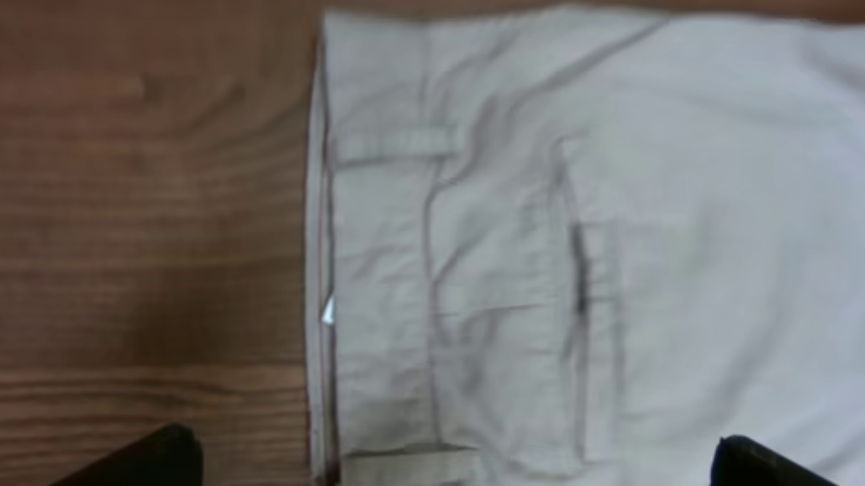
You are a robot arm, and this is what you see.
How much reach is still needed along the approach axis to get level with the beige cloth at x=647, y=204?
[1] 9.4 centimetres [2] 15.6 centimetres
2
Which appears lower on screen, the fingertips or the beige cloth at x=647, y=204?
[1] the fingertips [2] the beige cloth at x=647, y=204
1
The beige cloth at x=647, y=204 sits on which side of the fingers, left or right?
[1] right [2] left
1
